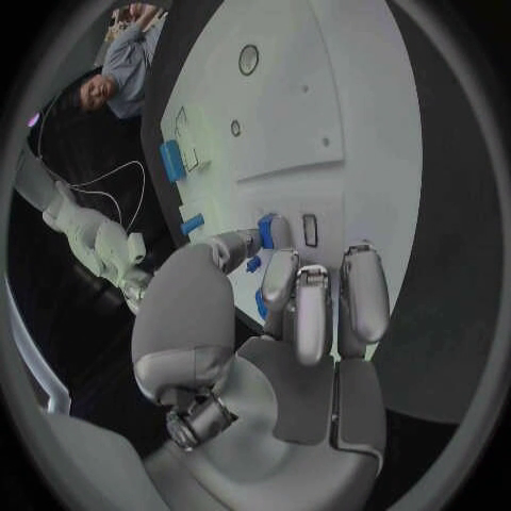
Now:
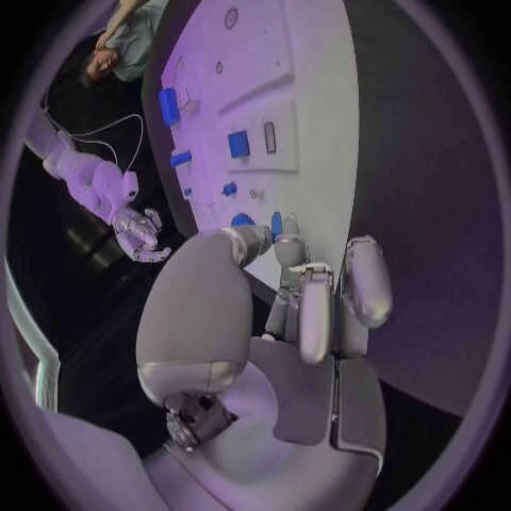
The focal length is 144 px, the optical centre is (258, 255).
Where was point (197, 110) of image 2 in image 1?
[208, 171]
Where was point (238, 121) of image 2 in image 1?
[266, 200]
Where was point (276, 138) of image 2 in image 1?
[318, 233]
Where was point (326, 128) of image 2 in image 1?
[377, 228]
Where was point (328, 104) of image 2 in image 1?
[383, 203]
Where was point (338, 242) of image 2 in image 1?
[374, 325]
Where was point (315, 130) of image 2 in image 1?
[365, 229]
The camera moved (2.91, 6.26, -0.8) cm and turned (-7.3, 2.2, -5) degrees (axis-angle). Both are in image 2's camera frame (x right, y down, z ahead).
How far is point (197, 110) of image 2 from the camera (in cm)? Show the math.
In image 1: (208, 171)
Lens distortion: too large to triangulate
Depth by eye ≈ 17.1 cm
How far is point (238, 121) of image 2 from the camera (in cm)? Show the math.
In image 1: (266, 200)
Lens distortion: too large to triangulate
Depth by eye ≈ 13.5 cm
